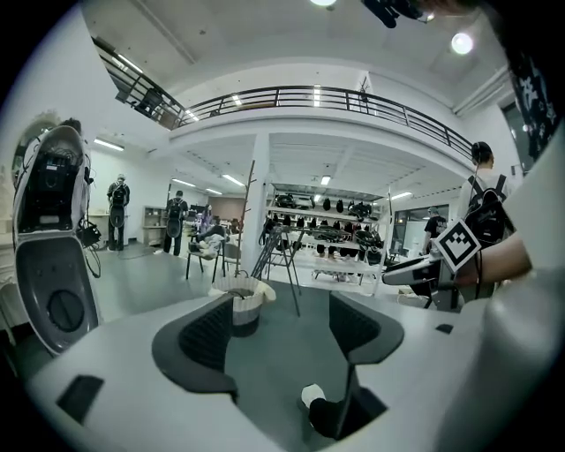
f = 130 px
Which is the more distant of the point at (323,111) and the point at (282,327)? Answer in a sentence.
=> The more distant is the point at (323,111).
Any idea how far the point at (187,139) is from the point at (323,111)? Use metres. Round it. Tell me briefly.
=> Looks like 2.8 m.
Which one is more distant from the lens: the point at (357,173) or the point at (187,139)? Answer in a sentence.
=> The point at (357,173) is further.
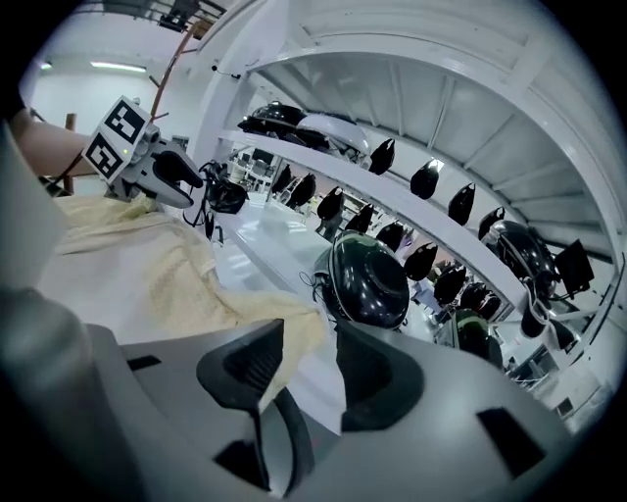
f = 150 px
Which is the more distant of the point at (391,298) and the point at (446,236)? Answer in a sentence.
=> The more distant is the point at (391,298).
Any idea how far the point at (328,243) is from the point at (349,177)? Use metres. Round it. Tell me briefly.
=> Looks like 0.7 m.
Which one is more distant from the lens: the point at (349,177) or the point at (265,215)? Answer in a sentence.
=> The point at (265,215) is further.
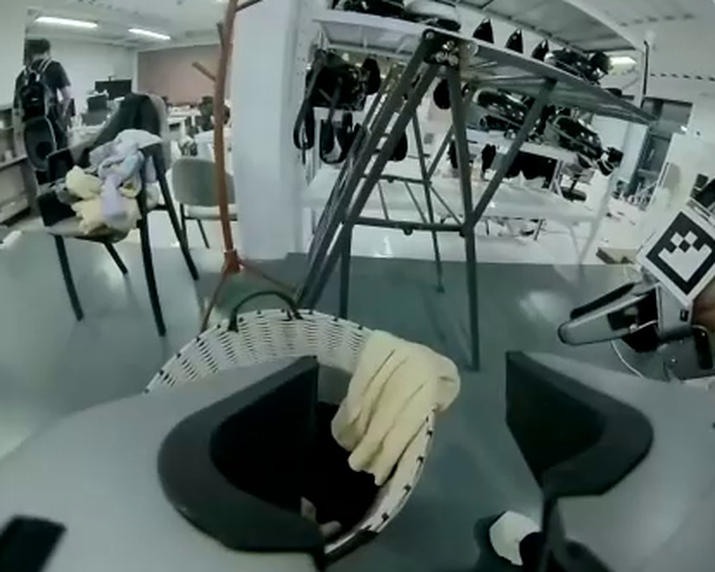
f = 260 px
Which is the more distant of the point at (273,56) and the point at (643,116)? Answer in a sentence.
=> The more distant is the point at (273,56).
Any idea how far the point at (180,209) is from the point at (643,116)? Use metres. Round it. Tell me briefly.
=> Looks like 2.1 m.
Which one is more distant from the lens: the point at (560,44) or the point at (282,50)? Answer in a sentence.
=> The point at (560,44) is further.
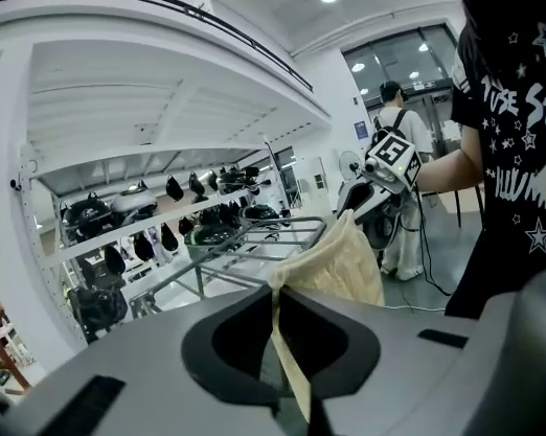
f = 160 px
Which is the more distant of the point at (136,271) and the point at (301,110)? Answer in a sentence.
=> The more distant is the point at (136,271).
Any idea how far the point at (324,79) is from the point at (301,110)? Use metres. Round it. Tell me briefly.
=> Looks like 2.4 m.
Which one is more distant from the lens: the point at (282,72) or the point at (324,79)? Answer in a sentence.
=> The point at (324,79) is further.
